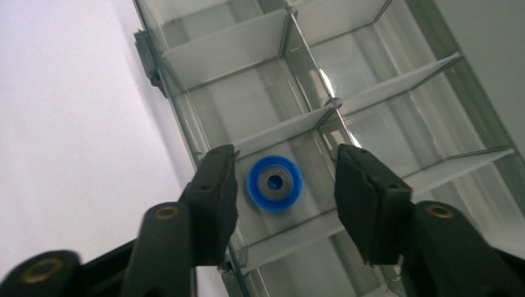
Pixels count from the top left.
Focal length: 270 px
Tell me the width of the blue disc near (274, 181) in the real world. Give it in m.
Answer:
about 0.029 meters
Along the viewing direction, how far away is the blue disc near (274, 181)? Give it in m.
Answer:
about 0.148 meters
